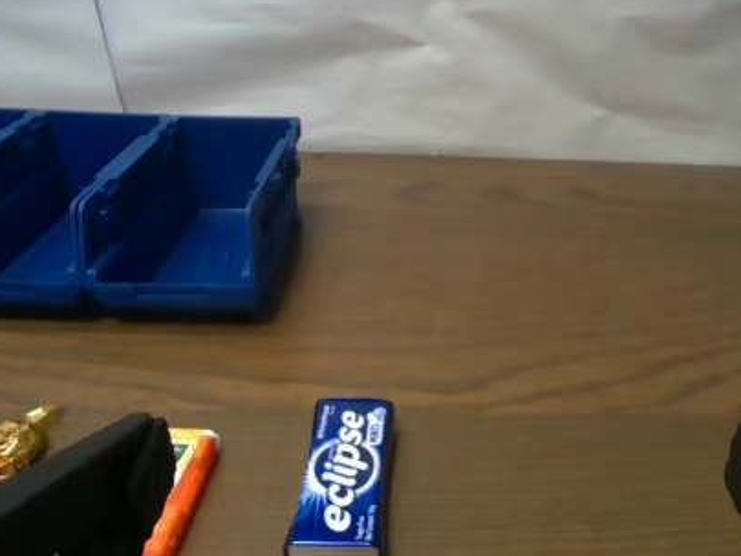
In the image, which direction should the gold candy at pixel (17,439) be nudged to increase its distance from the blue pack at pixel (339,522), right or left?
left
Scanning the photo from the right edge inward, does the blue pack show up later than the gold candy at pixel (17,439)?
no
